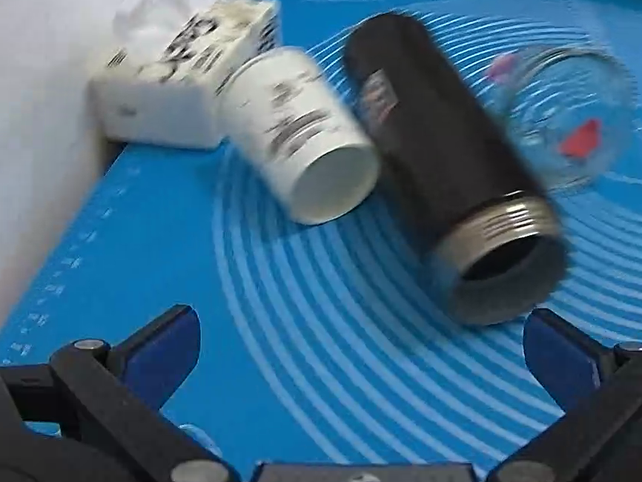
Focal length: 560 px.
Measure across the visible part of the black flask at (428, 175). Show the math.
Actual size ≈ 6.2 cm
Edges: (386, 199), (505, 133)
Size in pixels = √((505 − 386)² + (199 − 133)²) = 136 px
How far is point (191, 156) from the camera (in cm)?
33.2
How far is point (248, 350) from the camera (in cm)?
22.7
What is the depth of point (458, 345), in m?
0.229
